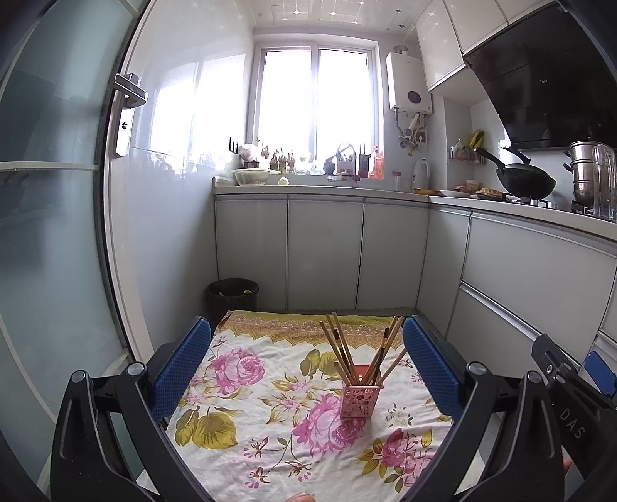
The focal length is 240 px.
Of the point at (343, 373) and the point at (282, 124), the camera is closer to the point at (343, 373).
For the point at (410, 297) versus the point at (208, 304), closer to the camera is the point at (208, 304).
The additional distance from the camera to the point at (262, 260), beyond the point at (205, 236), is 0.17 m.
